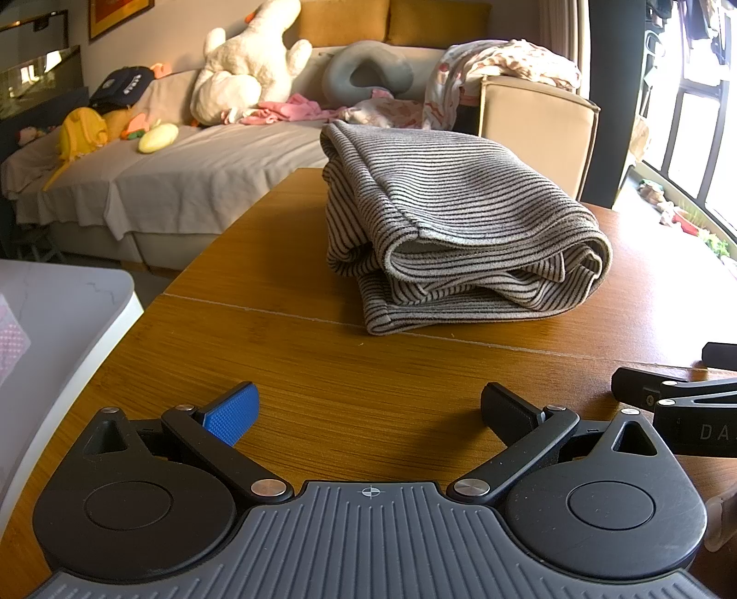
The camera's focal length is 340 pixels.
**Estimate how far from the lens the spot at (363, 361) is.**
172 mm

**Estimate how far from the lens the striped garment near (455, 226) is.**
171 mm

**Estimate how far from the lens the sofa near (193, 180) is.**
781 mm

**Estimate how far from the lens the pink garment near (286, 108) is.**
989 mm

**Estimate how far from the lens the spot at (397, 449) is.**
135 mm

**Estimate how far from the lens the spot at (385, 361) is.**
172 mm

